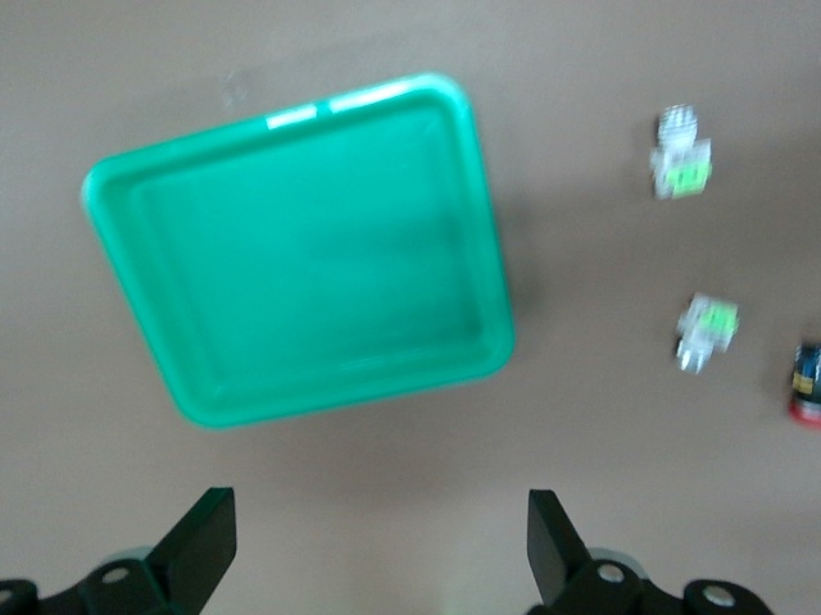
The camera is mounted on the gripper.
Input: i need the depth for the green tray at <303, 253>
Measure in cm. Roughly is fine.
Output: 45 cm.
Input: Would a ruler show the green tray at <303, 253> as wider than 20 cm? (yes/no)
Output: Yes.
